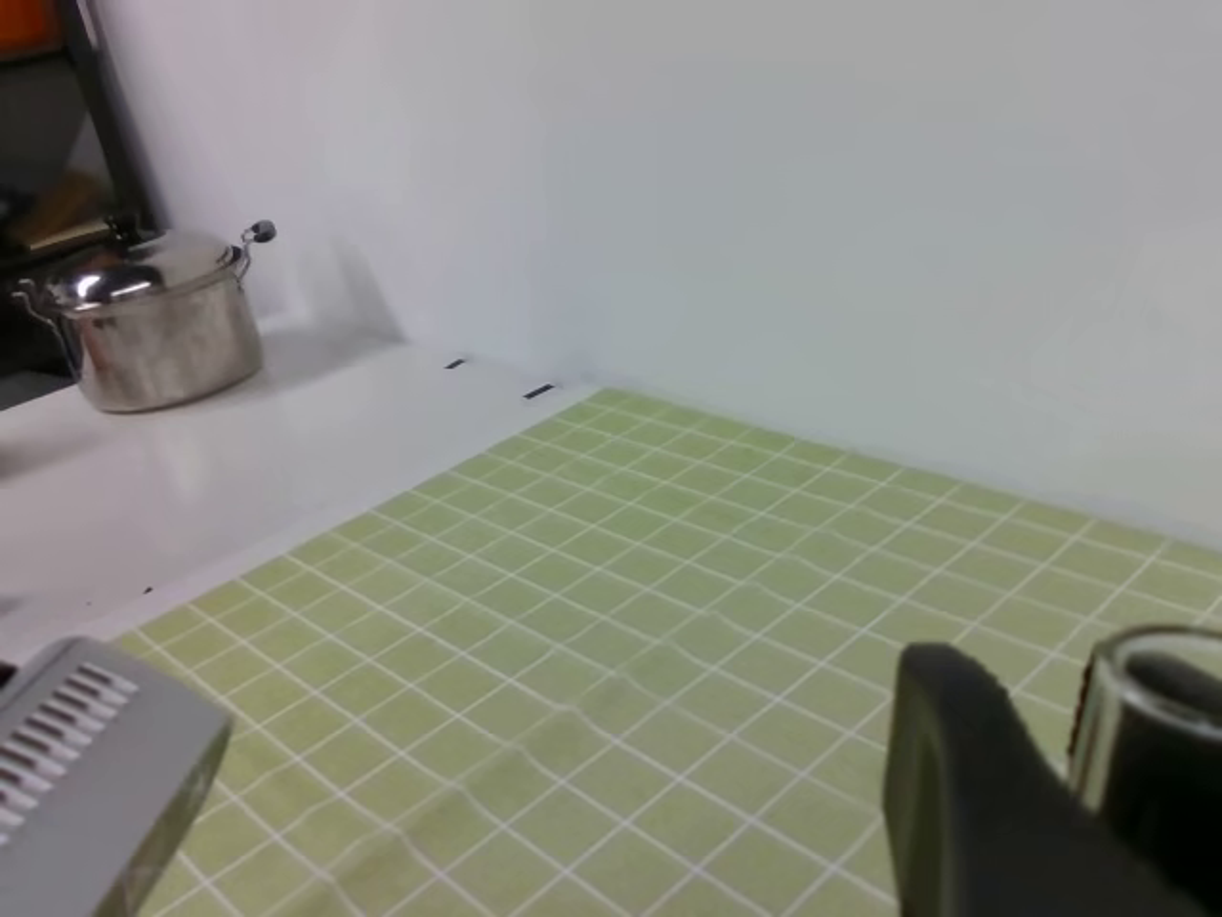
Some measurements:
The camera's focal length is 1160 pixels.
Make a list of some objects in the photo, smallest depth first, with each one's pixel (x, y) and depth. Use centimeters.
1. green checkered tablecloth: [627, 654]; 69.5 cm
2. stainless steel pot: [161, 321]; 122.6 cm

